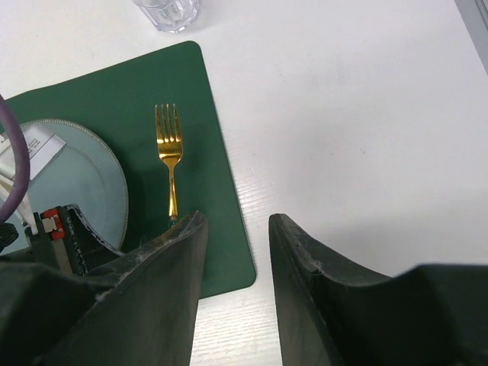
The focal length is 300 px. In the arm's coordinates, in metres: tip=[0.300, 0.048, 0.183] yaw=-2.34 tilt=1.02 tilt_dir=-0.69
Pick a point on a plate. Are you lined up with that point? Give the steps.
Plate: at (85, 177)
Spot straight below the gripper: (261, 221)
Offset right in the picture ≈ -0.205 m
Offset up in the picture ≈ 0.051 m
Picture right, in the arm's axes = (cos(yaw), sin(yaw)) = (cos(-2.34), sin(-2.34)) = (-0.696, -0.718)
Picture up, in the arm's axes = (-sin(yaw), cos(yaw)) = (0.718, -0.696)
Move = offset right × picture right + offset up × picture up = -0.205 × (-0.696, -0.718) + 0.051 × (0.718, -0.696) = (0.179, 0.112) m
Target = tip + move = (0.300, 0.048) + (0.179, 0.112) = (0.479, 0.160) m
Length of the move = √(0.179² + 0.112²) = 0.211 m
Lined up (within 0.02 m)? 0.211 ≥ 0.02, so no
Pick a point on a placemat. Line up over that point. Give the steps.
Placemat: at (112, 99)
Spot straight below the gripper: (261, 221)
Offset right in the picture ≈ -0.184 m
Offset up in the picture ≈ 0.149 m
Picture right, in the arm's axes = (cos(yaw), sin(yaw)) = (cos(-2.34), sin(-2.34)) = (-0.696, -0.718)
Picture up, in the arm's axes = (-sin(yaw), cos(yaw)) = (0.718, -0.696)
Move = offset right × picture right + offset up × picture up = -0.184 × (-0.696, -0.718) + 0.149 × (0.718, -0.696) = (0.235, 0.028) m
Target = tip + move = (0.300, 0.048) + (0.235, 0.028) = (0.535, 0.076) m
Length of the move = √(0.235² + 0.028²) = 0.237 m
Lined up to begin with (within 0.02 m)? 0.237 ≥ 0.02, so no
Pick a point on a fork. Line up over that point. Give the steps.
Fork: at (168, 135)
Spot straight below the gripper: (261, 221)
Offset right in the picture ≈ -0.093 m
Offset up in the picture ≈ 0.088 m
Picture right, in the arm's axes = (cos(yaw), sin(yaw)) = (cos(-2.34), sin(-2.34)) = (-0.696, -0.718)
Picture up, in the arm's axes = (-sin(yaw), cos(yaw)) = (0.718, -0.696)
Move = offset right × picture right + offset up × picture up = -0.093 × (-0.696, -0.718) + 0.088 × (0.718, -0.696) = (0.128, 0.006) m
Target = tip + move = (0.300, 0.048) + (0.128, 0.006) = (0.428, 0.054) m
Length of the move = √(0.128² + 0.006²) = 0.128 m
Lined up to begin with (within 0.02 m)? 0.128 ≥ 0.02, so no
